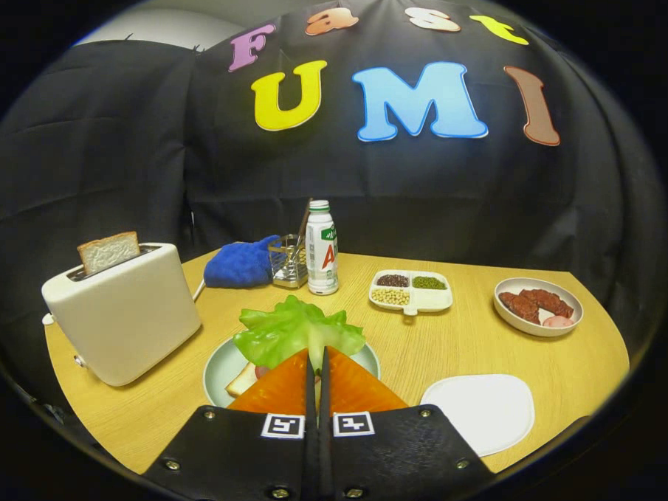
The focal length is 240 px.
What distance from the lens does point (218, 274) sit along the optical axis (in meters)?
0.502

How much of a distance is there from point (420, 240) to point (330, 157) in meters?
0.378

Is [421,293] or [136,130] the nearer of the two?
[421,293]

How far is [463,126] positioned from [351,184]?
0.374 m

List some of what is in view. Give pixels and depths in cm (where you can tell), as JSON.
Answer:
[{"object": "toasted brown-crust bread slice", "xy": [109, 251]}, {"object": "white flat rounded tray", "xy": [483, 412]}, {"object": "cream boxy toaster", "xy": [125, 312], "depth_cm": 20.1}, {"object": "pale green round plate", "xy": [218, 367], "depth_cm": 23.3}, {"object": "light wooden desk", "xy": [475, 349], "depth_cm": 27.4}]

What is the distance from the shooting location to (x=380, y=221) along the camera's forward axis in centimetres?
66.4

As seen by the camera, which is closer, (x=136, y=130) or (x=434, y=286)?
(x=434, y=286)

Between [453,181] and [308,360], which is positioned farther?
[453,181]

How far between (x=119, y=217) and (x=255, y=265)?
778mm

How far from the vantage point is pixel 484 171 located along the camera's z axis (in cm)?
49.9

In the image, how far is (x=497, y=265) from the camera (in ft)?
1.870

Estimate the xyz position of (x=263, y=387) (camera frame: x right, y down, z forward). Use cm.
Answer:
(-3.1, 7.2, 9.1)

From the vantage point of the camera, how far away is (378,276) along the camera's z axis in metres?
0.534

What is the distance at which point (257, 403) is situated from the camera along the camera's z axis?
7.6 centimetres

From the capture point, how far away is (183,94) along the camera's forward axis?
0.776 m

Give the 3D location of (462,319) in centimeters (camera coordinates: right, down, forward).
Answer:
(21.9, 13.1, 35.3)

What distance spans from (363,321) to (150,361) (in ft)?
1.121

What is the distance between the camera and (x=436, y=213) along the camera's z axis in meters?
0.590
